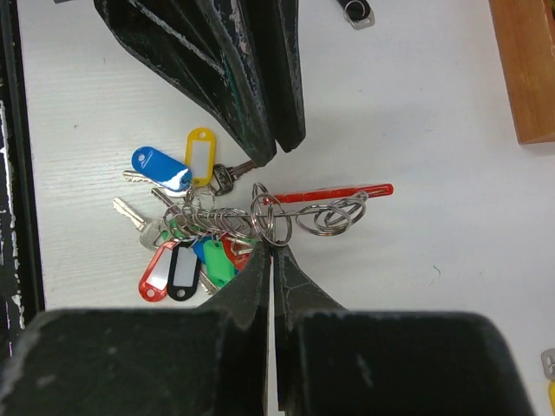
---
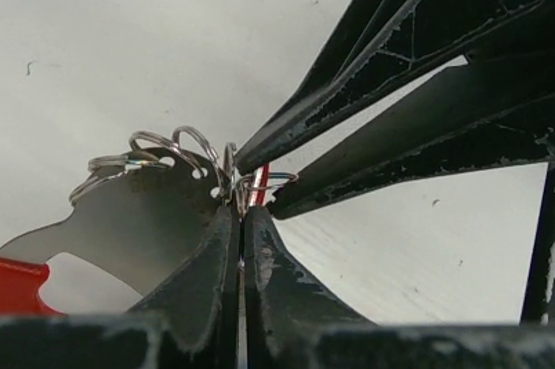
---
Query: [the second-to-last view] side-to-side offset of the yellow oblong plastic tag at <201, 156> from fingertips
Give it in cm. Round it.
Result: 6 centimetres left.
